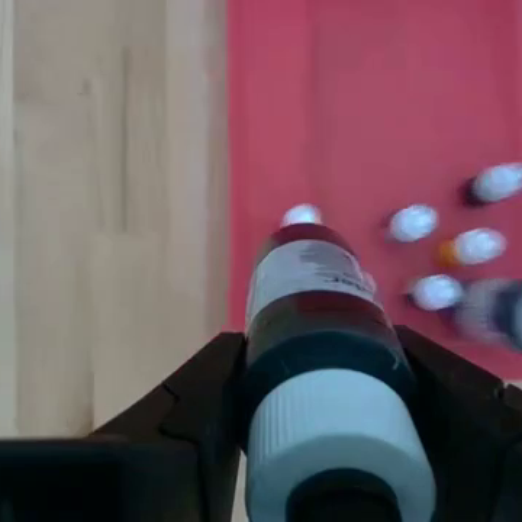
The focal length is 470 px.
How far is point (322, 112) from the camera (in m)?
0.276
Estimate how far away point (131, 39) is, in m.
0.278
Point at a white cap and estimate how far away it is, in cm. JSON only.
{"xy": [415, 222], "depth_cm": 23.9}
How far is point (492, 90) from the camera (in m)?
0.276
